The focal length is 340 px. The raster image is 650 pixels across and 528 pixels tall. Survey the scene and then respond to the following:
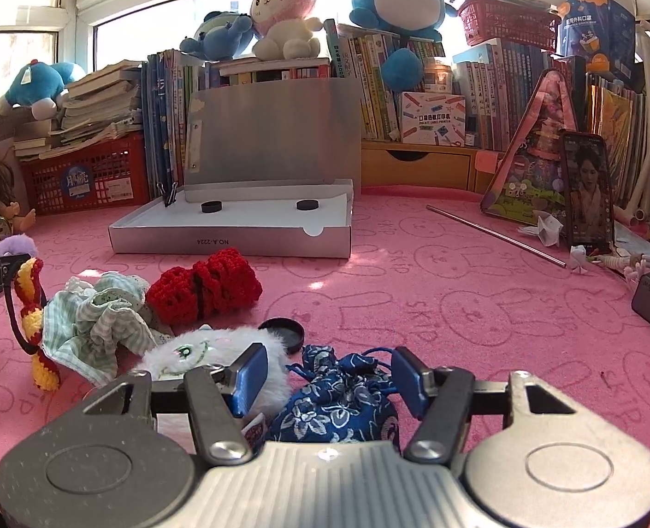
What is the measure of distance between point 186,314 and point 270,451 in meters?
0.202

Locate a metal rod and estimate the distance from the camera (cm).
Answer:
(494, 234), 41.6 cm

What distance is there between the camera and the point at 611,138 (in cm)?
47.2

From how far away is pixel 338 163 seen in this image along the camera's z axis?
555 mm

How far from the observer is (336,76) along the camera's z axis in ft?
1.854

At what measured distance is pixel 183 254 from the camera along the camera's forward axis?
1.218 ft

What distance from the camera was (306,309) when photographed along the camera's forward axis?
0.275 meters

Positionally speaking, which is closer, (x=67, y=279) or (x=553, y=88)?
(x=67, y=279)

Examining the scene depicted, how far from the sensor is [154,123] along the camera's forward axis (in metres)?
0.561

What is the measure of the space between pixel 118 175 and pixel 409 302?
612mm

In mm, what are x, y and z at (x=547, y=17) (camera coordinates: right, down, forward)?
(463, -520, 461)

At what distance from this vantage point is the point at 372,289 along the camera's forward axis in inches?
11.95

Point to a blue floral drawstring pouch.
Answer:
[338, 409]

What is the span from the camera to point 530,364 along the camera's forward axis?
203 mm

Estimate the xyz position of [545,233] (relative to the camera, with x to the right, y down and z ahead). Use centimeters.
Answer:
(28.9, -4.1, 38.2)

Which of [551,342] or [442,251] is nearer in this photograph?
[551,342]

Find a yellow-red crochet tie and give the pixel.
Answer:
(29, 289)

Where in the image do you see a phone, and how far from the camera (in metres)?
(587, 192), 0.353 metres

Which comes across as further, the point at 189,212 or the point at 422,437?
the point at 189,212

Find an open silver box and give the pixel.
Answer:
(232, 243)

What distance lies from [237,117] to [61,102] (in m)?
0.434

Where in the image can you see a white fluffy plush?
(204, 349)

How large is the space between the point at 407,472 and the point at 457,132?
0.620 meters
